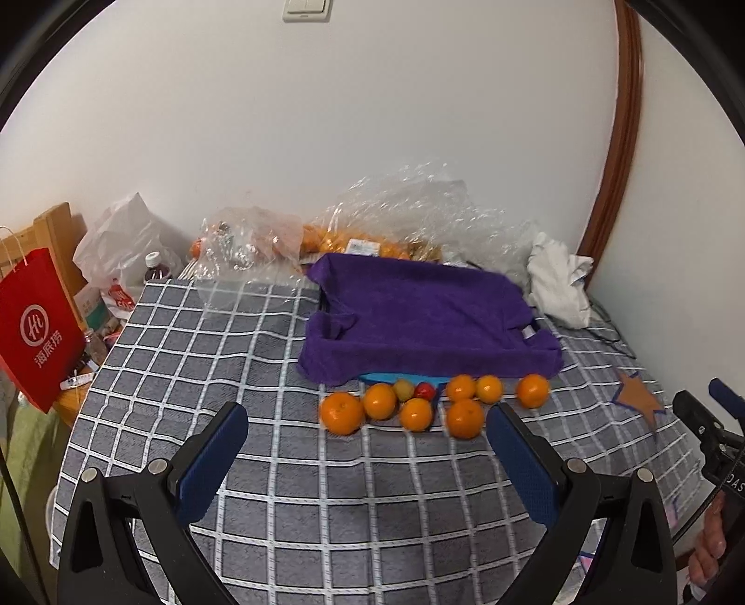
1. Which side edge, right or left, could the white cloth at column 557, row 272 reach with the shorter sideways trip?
right
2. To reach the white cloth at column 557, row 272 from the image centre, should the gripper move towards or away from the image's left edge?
away from
